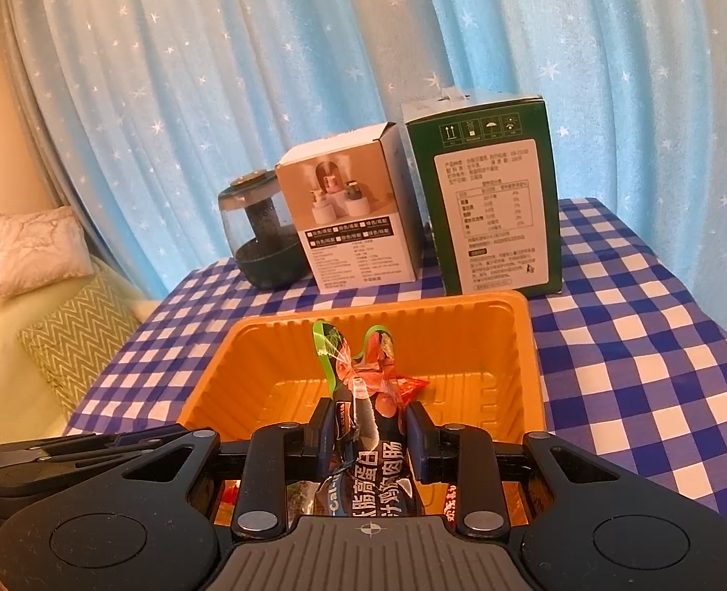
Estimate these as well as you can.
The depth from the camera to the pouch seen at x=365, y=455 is 121 millimetres.
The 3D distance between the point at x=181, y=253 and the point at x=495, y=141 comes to 1121 millimetres.
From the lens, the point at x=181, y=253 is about 1173 millimetres away.
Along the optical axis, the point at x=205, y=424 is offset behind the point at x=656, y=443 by 88 millimetres.
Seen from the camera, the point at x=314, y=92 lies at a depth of 685 millimetres.
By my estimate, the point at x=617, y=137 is 531 millimetres from the camera.
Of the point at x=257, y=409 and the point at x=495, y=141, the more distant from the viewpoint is the point at x=257, y=409.
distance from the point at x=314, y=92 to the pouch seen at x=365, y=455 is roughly 732 millimetres
